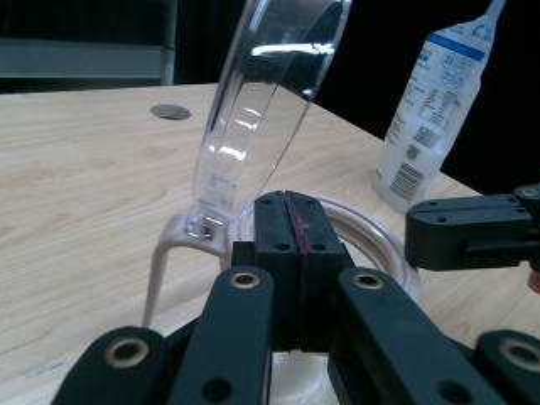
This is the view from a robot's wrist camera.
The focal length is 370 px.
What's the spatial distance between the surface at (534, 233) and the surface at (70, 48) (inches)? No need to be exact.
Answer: around 65 inches
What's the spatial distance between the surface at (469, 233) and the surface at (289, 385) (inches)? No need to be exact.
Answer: around 5 inches
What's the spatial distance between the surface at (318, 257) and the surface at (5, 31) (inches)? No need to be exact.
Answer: around 68 inches
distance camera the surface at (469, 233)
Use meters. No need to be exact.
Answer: around 0.13 meters
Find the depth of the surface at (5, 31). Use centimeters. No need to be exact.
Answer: around 132 centimeters
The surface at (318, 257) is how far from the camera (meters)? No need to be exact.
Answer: around 0.08 meters
